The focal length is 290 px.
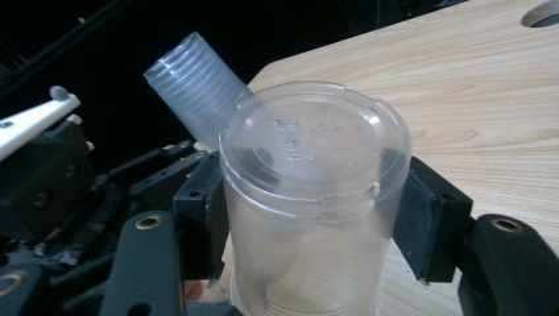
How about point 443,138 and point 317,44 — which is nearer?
point 443,138

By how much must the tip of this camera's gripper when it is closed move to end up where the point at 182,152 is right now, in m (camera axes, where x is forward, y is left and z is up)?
(0.080, 0.074, 0.013)

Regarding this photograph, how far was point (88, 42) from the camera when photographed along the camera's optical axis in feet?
3.419

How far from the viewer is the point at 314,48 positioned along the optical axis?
1692 millimetres

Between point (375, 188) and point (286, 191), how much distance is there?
0.075ft

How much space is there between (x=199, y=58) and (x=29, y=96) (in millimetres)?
1141

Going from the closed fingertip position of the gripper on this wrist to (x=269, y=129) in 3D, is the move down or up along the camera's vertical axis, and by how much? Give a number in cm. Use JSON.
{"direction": "up", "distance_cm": 1.7}

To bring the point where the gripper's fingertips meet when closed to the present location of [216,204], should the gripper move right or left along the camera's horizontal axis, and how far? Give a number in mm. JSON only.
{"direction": "left", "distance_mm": 26}

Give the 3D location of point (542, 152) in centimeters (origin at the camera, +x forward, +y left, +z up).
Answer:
(19.1, -17.8, 0.5)

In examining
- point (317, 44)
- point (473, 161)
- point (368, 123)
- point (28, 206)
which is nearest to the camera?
point (368, 123)

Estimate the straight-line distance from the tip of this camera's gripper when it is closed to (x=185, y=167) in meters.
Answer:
0.092

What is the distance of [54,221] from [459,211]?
17.3cm

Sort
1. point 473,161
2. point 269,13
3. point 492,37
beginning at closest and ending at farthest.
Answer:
point 473,161 → point 492,37 → point 269,13

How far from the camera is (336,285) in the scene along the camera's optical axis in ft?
0.277

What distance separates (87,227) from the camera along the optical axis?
5.75 inches

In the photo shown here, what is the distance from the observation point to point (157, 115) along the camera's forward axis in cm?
118.4

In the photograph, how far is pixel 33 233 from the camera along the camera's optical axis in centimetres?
13.1

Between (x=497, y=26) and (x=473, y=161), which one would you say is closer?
(x=473, y=161)

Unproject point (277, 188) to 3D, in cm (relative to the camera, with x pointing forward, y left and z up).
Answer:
(7.1, 0.0, -0.7)

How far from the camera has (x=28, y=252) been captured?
13.5 cm

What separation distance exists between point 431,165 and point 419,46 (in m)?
0.213

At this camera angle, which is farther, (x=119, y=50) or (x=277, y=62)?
(x=119, y=50)

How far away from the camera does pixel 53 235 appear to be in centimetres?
14.0

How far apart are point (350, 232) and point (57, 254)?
14.0cm

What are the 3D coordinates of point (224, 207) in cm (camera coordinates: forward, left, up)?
(8.8, 1.6, -1.5)

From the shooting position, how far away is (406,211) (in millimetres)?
87

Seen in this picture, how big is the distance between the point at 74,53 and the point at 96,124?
0.262 meters
